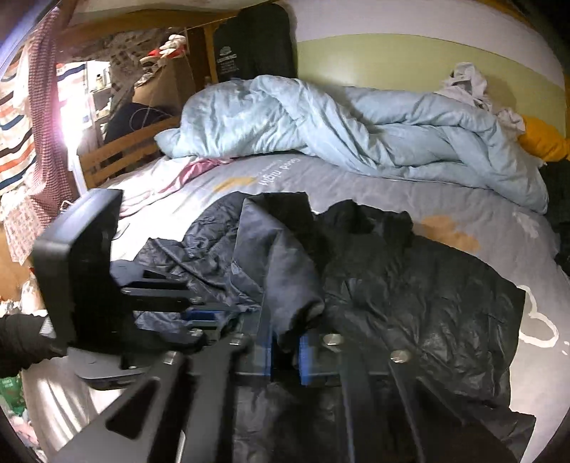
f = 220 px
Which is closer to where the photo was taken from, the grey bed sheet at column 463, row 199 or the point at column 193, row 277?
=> point at column 193, row 277
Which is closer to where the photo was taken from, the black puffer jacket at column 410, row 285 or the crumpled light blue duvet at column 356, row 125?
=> black puffer jacket
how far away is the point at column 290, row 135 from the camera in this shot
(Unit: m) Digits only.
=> 0.689
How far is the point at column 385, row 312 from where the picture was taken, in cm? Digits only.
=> 20.5
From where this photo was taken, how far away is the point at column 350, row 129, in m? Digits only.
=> 0.529
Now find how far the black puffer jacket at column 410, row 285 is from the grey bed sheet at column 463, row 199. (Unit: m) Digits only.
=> 0.394
